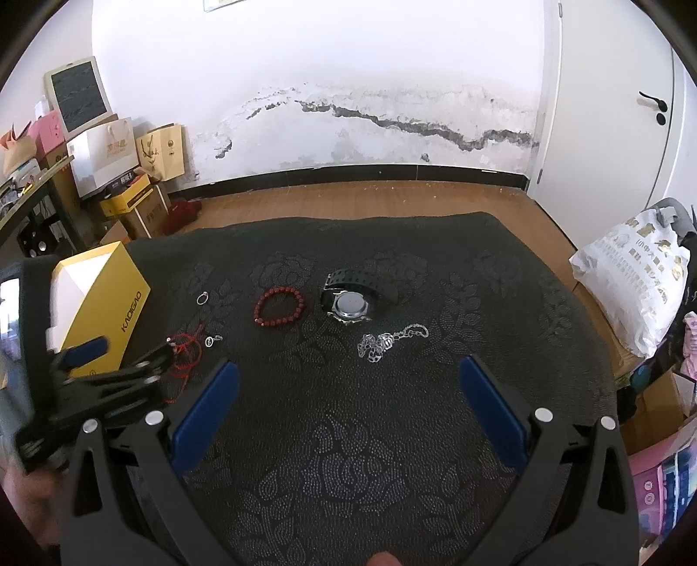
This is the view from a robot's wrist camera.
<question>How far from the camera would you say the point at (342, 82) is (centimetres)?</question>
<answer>roughly 110.9 cm</answer>
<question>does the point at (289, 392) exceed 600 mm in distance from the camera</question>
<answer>no</answer>
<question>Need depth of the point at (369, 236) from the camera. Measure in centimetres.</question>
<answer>roughly 42.3 cm</answer>
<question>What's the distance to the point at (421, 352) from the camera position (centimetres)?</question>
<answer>roughly 27.8 cm</answer>
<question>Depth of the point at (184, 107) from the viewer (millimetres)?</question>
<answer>roughly 1087 mm</answer>
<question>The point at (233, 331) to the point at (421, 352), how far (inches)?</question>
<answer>roughly 8.9 in</answer>
